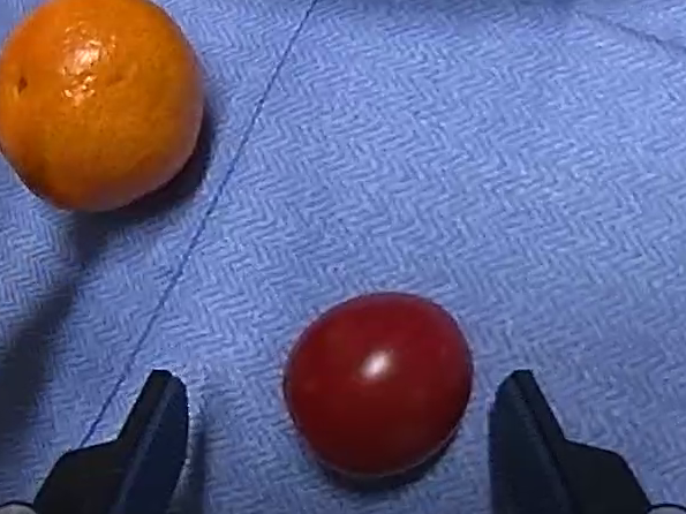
please estimate depth for the small red tomato at pixel (x=376, y=377)
In cm, please. -> 11.2
What gripper opening do I need for the small red tomato at pixel (x=376, y=377), in cm? -> 3.2
